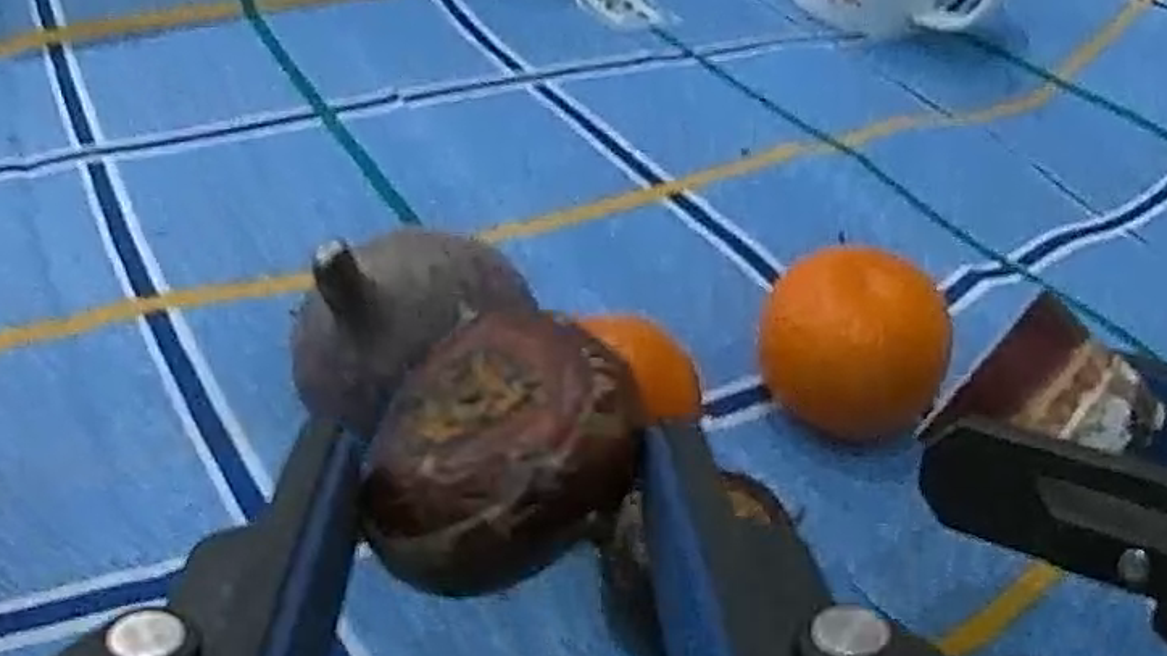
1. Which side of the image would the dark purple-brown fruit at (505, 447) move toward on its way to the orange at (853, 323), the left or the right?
right
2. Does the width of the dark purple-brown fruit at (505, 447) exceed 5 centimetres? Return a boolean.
False
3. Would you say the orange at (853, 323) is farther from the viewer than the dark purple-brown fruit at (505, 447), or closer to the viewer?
farther
